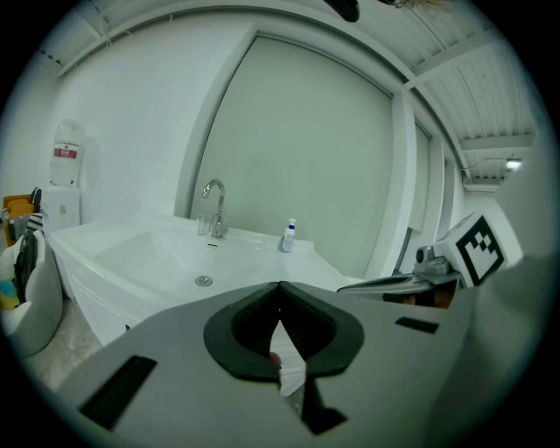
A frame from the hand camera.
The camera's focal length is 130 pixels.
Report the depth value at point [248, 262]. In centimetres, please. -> 53.9 centimetres
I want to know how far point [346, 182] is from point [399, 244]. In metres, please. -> 0.769 metres
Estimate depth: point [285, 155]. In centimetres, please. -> 76.6 centimetres
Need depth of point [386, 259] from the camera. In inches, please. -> 37.0 inches
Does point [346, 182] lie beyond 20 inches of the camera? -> yes
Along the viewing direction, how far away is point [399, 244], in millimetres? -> 940 millimetres
